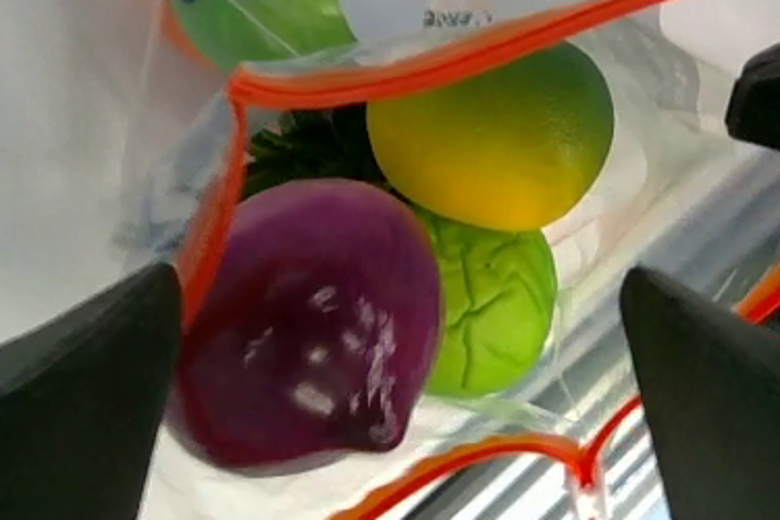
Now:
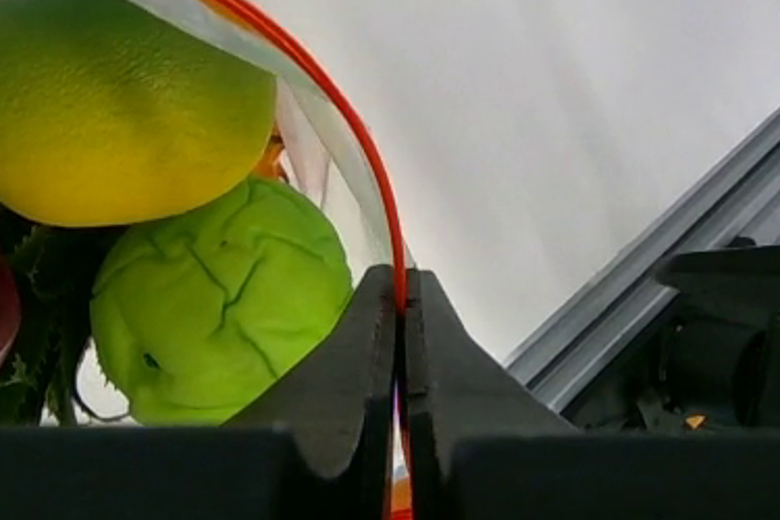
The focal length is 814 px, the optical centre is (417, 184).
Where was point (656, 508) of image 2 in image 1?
on the gripper
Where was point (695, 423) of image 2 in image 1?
out of view
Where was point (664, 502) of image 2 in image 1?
on the gripper
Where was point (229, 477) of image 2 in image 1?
on the gripper
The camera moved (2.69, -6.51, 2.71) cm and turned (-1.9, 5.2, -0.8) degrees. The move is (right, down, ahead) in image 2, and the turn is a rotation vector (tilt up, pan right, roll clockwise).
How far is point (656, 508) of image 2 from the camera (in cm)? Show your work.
Match in image 1: it moves with the camera, so can't triangulate
Estimated depth ≈ 3.2 cm
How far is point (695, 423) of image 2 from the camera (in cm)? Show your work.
Match in image 1: out of view, so can't triangulate
Estimated depth ≈ 50.2 cm
